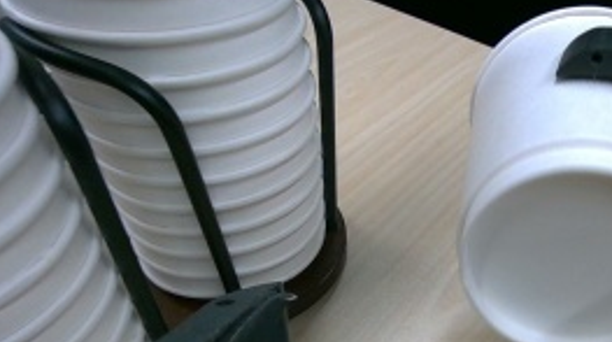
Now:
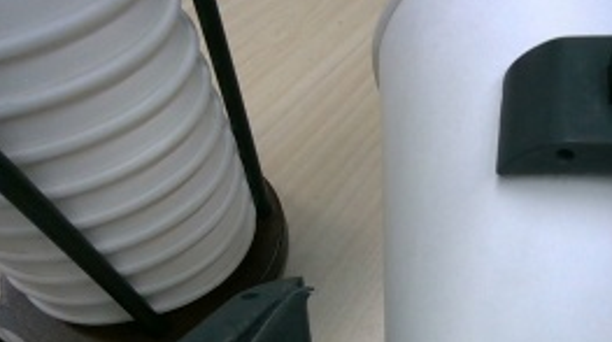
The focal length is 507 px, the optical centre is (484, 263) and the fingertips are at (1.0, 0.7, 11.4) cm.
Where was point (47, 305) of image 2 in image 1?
[160, 277]
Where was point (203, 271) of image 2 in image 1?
[284, 263]
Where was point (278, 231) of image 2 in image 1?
[340, 244]
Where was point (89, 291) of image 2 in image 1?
[203, 267]
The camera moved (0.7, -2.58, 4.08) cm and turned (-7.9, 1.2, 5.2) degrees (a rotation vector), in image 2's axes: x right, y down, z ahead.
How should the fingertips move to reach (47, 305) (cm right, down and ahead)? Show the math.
In image 1: (160, 277)
Lens distortion: small
With the camera's turn undone = (160, 277) rotated by (7.9, -1.2, -5.2) degrees = (144, 237)
Disparity in x = 144 − 47 = 97 px
Pixels from centre = 144 − 484 = -340 px
Depth = (focal length × move right − pixels from centre × move ahead) ÷ disparity = (507 × 0.7 − (-340) × 4.08) ÷ 97 = (354.9 − (-1387.2)) ÷ 97 = 1742.1 ÷ 97 = 18.0 cm
Right of the camera ≈ -15.7 cm
Down from the camera ≈ 1.5 cm
Offset = (right, down, depth) − fingertips = (-15.7, 1.5, 18.0) − (1.0, 0.7, 11.4) = (-16.7, 0.8, 6.6) cm
If I closed now, would that point be between the fingertips? no
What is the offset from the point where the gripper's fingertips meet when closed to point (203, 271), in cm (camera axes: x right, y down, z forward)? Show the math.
In image 1: (284, 263)
Lens distortion: small
With the camera's turn undone = (284, 263) rotated by (7.9, -1.2, -5.2) degrees = (268, 211)
Disparity in x = 268 − 203 = 65 px
Pixels from centre = 268 − 484 = -216 px
Depth = (focal length × move right − pixels from centre × move ahead) ÷ disparity = (507 × 0.7 − (-216) × 4.08) ÷ 65 = (354.9 − (-881.28)) ÷ 65 = 1236.18 ÷ 65 = 19.0 cm
Right of the camera = (x − centre x) × depth ÷ focal length = (203 − 484) × 19.0 ÷ 507 = -10.5 cm
Down from the camera = (y − centre y) × depth ÷ focal length = (271 − 263) × 19.0 ÷ 507 = 0.3 cm
Offset = (right, down, depth) − fingertips = (-10.5, 0.3, 19.0) − (1.0, 0.7, 11.4) = (-11.5, -0.4, 7.6) cm
If I closed now, would that point be between the fingertips? no
